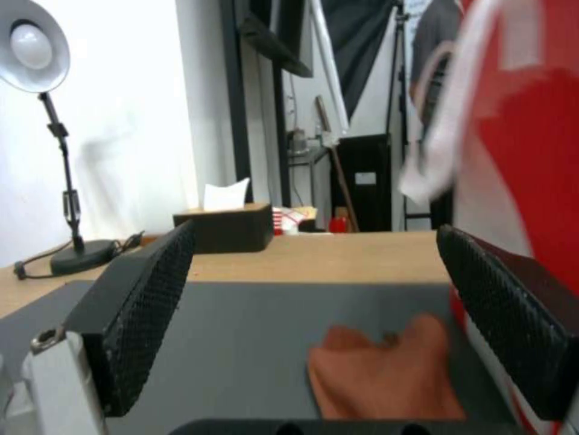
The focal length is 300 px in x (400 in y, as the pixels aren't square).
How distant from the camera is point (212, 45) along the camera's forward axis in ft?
3.021

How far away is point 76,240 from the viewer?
780 mm

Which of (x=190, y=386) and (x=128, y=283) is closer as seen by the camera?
(x=128, y=283)

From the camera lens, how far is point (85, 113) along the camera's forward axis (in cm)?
89.5

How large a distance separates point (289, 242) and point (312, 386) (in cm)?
44.6

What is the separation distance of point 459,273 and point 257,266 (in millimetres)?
549

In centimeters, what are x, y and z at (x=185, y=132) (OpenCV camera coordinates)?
(-29.0, -18.0, 82.6)

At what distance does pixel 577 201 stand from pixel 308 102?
2.653 m

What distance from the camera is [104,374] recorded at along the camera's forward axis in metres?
0.068

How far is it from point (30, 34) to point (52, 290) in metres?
0.398

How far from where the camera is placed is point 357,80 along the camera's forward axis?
1242mm

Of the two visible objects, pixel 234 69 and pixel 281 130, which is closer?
pixel 234 69

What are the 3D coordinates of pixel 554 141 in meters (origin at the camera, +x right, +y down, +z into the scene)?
(0.164, -0.035, 0.180)

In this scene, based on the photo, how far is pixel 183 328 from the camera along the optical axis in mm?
450

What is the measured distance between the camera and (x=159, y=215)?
878 millimetres

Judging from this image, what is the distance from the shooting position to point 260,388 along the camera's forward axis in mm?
327

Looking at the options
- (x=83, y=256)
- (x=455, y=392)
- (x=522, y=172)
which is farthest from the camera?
(x=83, y=256)

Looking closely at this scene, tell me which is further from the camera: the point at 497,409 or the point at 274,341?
the point at 274,341

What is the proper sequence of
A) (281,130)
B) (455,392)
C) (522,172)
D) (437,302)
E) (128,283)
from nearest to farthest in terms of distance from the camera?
(128,283) → (522,172) → (455,392) → (437,302) → (281,130)

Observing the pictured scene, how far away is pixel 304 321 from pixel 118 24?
81.9 centimetres

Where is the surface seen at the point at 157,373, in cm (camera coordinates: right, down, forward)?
(-16.3, 14.4, 36.5)

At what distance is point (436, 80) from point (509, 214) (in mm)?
1572

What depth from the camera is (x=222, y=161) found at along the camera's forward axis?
0.964 meters
